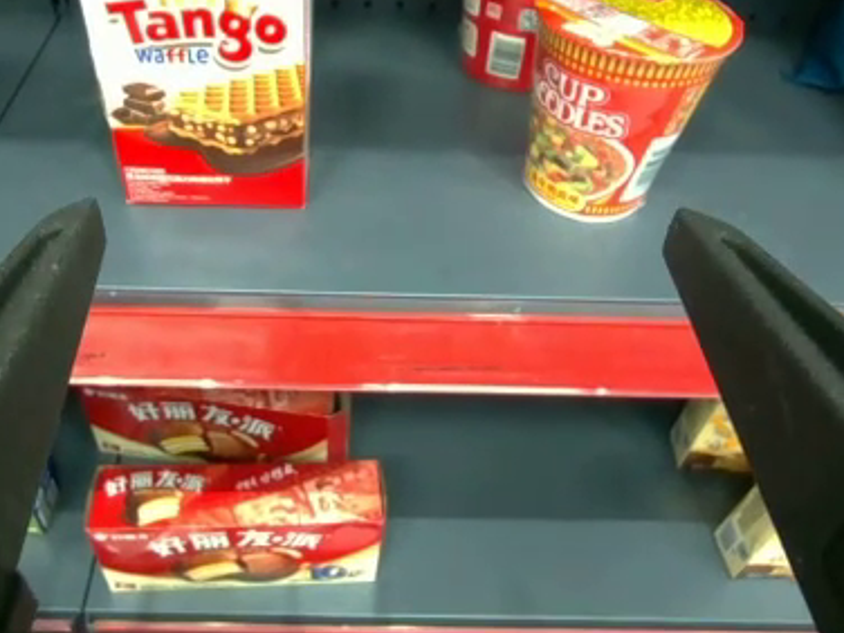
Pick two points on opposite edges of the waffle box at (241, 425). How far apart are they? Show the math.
Physical size ≈ 24.4 cm
Edge pixels: (90, 423), (345, 428)
Apparent size = √((345 - 90)² + (428 - 423)²) = 255 px
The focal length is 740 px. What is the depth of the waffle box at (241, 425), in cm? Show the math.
Depth = focal length · physical size / apparent size = 740 · 24.4 / 255 = 70.8 cm
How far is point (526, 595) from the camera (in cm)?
66.9
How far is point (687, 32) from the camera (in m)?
0.334
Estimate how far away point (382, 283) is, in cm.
35.8
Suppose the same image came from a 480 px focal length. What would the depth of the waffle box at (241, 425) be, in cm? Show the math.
Depth = focal length · physical size / apparent size = 480 · 24.4 / 255 = 45.9 cm
